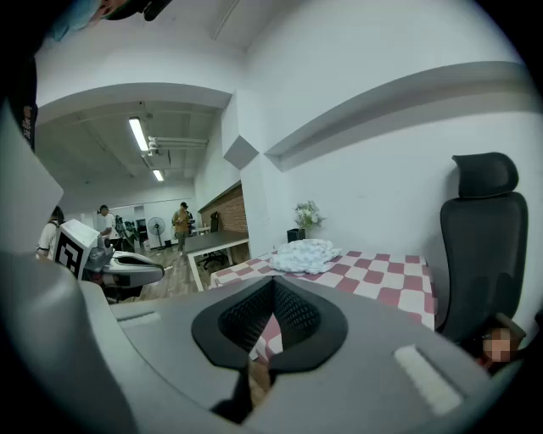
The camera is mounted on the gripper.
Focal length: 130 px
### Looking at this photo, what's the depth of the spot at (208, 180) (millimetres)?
2841 millimetres

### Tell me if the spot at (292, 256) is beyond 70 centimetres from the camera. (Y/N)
N

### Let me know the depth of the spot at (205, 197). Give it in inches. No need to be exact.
131 inches

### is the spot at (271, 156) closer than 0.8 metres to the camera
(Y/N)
N

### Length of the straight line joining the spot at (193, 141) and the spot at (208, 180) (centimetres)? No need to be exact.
104 centimetres

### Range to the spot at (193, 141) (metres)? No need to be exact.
2.49 metres

